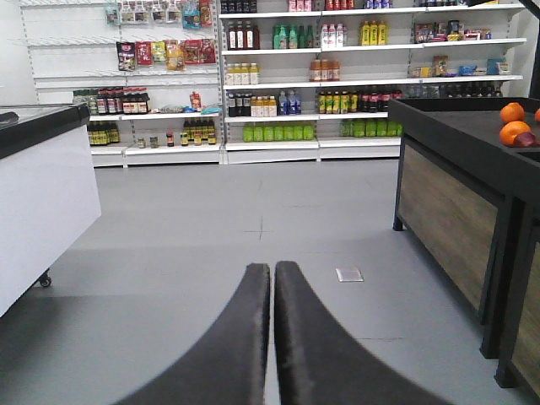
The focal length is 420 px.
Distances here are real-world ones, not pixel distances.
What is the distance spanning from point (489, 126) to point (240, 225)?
1477mm

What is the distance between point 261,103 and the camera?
3.849 meters

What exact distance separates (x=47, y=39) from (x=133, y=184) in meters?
1.721

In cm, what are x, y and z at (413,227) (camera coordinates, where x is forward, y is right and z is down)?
(212.4, 73.5, 19.8)

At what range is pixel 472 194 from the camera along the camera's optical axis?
58.34 inches

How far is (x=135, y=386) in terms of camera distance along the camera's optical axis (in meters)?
1.370

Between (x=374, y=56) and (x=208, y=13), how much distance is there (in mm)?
1594

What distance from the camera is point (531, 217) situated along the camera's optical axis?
3.716 ft

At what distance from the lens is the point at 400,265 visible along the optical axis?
2.046 metres

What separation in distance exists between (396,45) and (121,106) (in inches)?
103.72

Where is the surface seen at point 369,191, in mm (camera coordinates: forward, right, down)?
(3097, 756, 20)

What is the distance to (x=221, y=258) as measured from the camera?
7.153ft

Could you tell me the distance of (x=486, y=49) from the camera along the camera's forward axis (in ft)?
12.838

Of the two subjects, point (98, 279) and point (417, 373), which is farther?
point (98, 279)

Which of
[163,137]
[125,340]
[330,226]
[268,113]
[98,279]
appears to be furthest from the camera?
[163,137]

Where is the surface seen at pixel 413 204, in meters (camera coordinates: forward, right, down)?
(2.111, 0.731, 0.082)

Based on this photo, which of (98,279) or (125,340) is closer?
(125,340)

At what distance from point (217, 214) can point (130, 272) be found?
80.1cm

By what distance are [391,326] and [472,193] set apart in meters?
0.582

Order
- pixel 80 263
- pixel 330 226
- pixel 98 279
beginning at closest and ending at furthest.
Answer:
pixel 98 279
pixel 80 263
pixel 330 226

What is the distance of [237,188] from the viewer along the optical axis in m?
3.256

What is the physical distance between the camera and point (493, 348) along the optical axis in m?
1.399

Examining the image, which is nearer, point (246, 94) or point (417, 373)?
point (417, 373)
